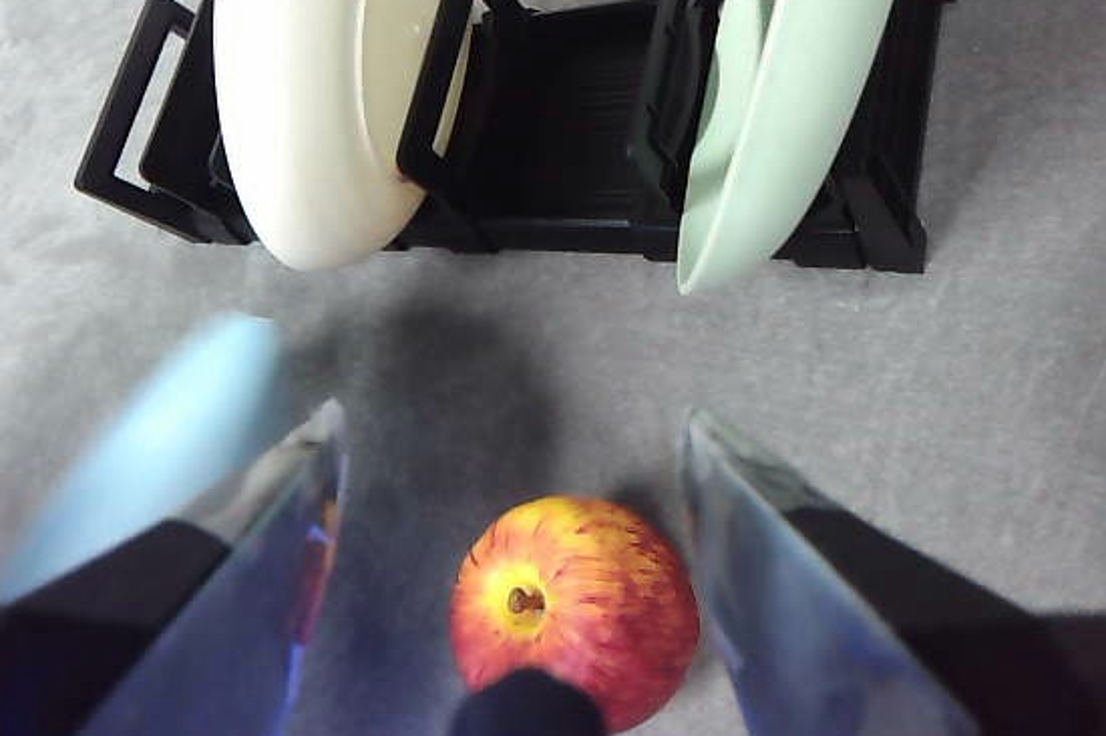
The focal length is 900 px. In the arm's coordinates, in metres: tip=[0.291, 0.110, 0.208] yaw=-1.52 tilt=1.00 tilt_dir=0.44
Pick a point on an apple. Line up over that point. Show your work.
Apple: at (572, 590)
Where the gripper would land: (830, 620)
Gap right in the picture ~ -0.058 m
Gap up in the picture ~ 0.004 m
Picture right, in the arm's axes = (cos(yaw), sin(yaw)) = (cos(-1.52), sin(-1.52)) = (0.051, -0.999)
Picture up, in the arm's axes = (-sin(yaw), cos(yaw)) = (0.999, 0.051)
Move = gap right * picture right + gap up * picture up = -0.058 * (0.051, -0.999) + 0.004 * (0.999, 0.051) = (0.001, 0.058) m
New position = tip + move = (0.291, 0.110) + (0.001, 0.058) = (0.292, 0.168) m
Distance to move = sqrt(0.001**2 + 0.058**2) = 0.058 m
Lined up to begin with (within 0.02 m)? 0.058 >= 0.02, so no
